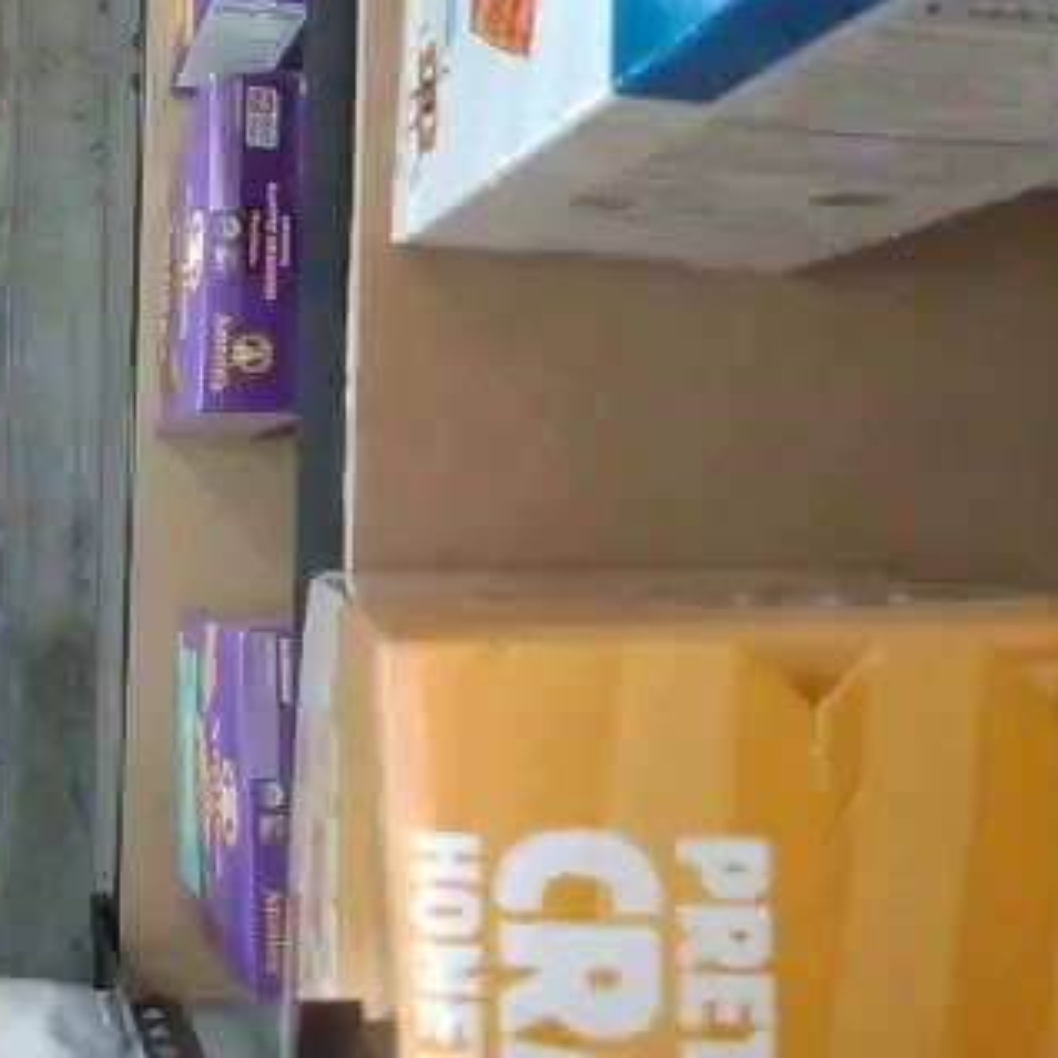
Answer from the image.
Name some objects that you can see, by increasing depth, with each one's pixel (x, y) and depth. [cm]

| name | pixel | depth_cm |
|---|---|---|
| purple box | [227, 327] | 79.9 |
| purple box | [234, 713] | 80.3 |

